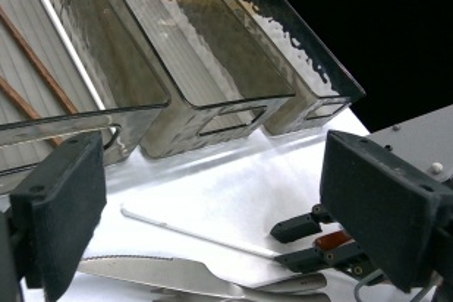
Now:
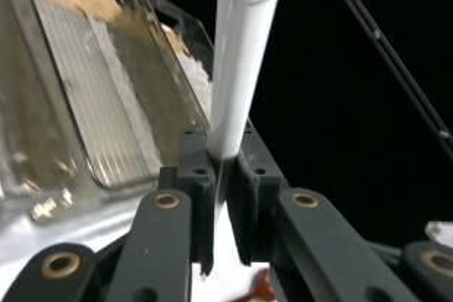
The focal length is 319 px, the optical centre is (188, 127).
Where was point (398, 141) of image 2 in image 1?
out of view
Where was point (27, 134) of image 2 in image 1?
[126, 81]
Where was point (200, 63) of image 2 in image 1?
[272, 16]
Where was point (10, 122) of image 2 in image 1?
[113, 77]
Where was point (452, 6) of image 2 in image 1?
out of view
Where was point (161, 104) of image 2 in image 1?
[238, 54]
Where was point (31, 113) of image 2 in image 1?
[126, 64]
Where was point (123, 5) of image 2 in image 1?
out of view
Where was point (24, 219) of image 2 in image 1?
[137, 154]
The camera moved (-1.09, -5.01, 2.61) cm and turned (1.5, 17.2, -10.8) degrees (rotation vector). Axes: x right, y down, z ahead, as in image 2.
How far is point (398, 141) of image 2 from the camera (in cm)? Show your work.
Match in image 1: out of view, so can't triangulate
Depth ≈ 103.5 cm
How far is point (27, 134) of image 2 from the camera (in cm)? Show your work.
Match in image 1: (126, 81)
Lens distortion: small
Without the rotation = (126, 81) rotated by (-1.5, -17.2, 10.8) degrees = (29, 63)
Disparity in y = 63 − 134 = -71 px
Pixels from centre = 63 − 127 = -64 px
Depth = (focal length × move down − pixels from centre × move ahead) ÷ disparity = (319 × (-5.01) − (-64) × 2.61) ÷ (-71) = (-1598.19 − (-167.04)) ÷ (-71) = -1431.15 ÷ (-71) = 20.2 cm
